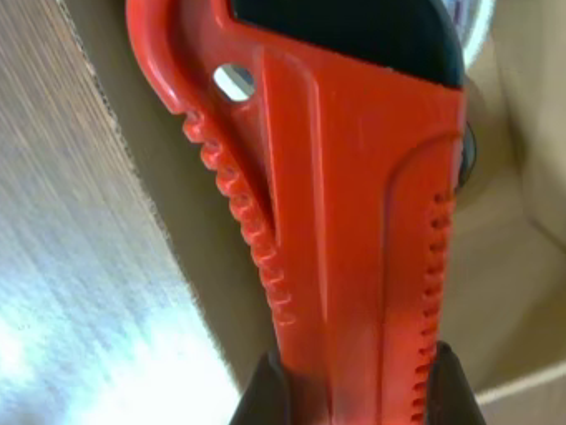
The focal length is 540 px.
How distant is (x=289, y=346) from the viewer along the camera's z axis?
76 millimetres

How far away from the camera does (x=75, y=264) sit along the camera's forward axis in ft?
0.85

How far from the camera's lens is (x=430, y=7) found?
60 millimetres

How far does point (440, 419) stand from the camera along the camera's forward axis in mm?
65

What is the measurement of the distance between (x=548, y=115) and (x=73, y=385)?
25.3cm

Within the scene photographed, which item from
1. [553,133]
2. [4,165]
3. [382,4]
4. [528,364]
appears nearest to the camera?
[382,4]

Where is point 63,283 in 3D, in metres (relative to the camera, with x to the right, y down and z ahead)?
(-0.098, 0.032, 0.263)

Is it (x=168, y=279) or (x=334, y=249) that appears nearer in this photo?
(x=334, y=249)

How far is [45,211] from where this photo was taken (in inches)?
9.84

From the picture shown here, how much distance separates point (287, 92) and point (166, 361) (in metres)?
0.24

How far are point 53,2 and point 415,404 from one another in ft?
0.69

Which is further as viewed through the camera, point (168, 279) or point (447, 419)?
point (168, 279)

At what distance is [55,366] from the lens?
0.28 m

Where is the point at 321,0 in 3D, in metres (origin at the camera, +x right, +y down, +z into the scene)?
(0.004, -0.024, 0.060)

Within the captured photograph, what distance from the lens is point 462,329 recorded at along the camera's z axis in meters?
0.20

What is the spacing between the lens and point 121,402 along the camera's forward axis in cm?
28.9

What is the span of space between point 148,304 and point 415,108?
227 mm

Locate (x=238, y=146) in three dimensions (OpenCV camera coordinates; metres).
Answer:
(-0.005, -0.008, 0.068)

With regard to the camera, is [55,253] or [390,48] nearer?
[390,48]

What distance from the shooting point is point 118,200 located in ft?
0.82

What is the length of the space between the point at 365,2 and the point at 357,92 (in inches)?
0.41

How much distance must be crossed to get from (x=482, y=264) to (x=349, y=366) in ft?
0.57

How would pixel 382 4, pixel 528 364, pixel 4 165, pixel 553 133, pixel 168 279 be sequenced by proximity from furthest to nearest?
pixel 168 279 → pixel 4 165 → pixel 553 133 → pixel 528 364 → pixel 382 4
